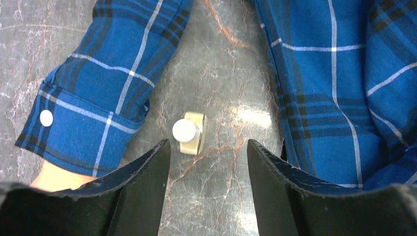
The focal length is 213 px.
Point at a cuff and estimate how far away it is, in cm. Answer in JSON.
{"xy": [94, 113], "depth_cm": 16.0}
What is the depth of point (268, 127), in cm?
20.5
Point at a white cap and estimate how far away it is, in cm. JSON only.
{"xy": [190, 134], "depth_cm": 14.1}
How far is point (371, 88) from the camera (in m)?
0.17
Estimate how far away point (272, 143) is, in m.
0.20
